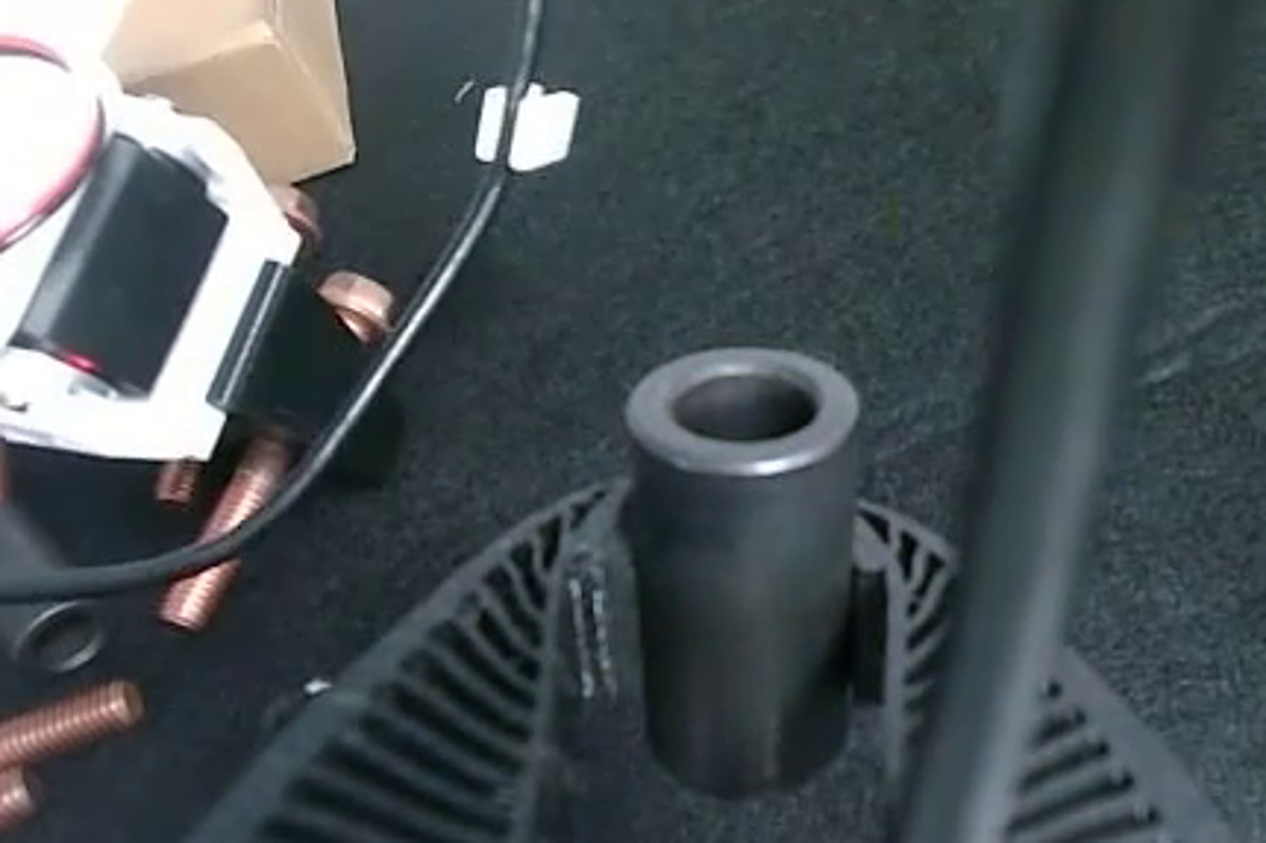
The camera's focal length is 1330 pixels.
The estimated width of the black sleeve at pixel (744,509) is 1.9 centimeters.
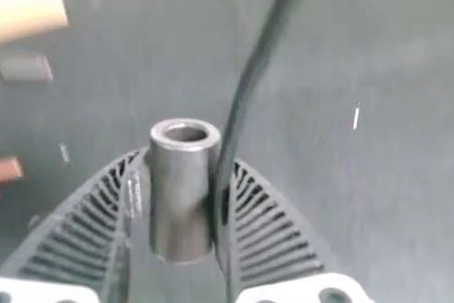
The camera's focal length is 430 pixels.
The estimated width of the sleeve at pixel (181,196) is 1.7 centimeters.
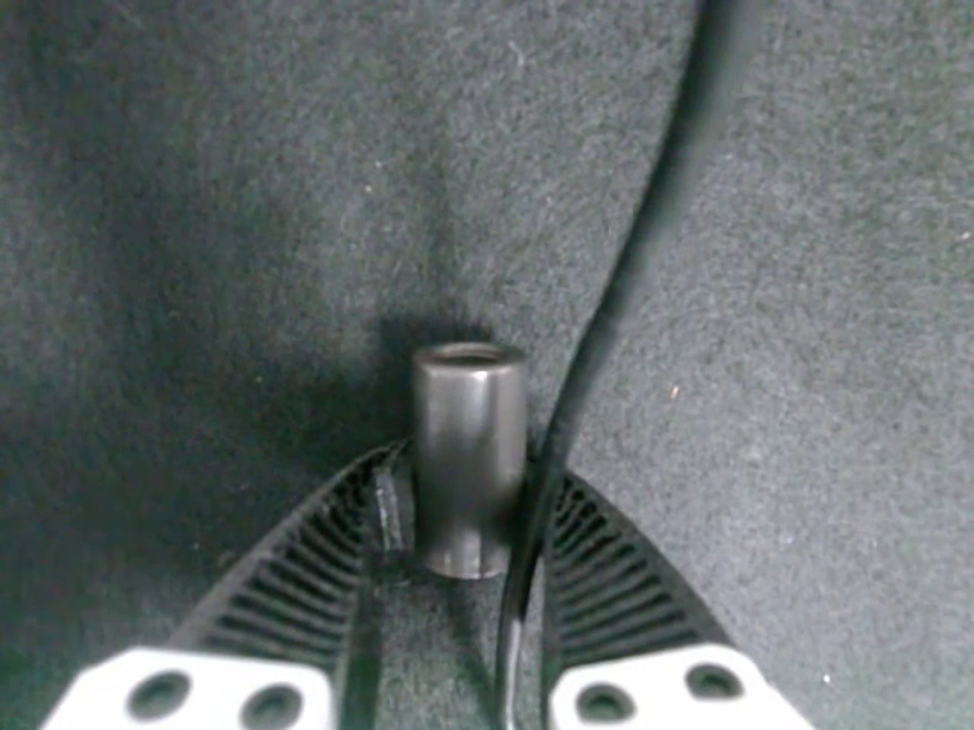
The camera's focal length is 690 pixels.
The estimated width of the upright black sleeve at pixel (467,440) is 1.8 centimeters.
